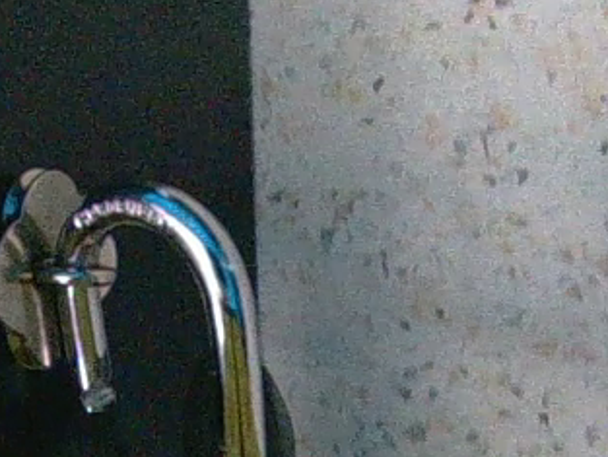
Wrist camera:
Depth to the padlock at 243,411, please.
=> 8 centimeters.
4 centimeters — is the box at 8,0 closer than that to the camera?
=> No.
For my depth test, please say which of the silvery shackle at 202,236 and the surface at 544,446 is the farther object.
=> The surface at 544,446.
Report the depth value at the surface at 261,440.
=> 8 centimeters.
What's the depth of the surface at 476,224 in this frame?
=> 12 centimeters.
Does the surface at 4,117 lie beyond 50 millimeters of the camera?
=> Yes.
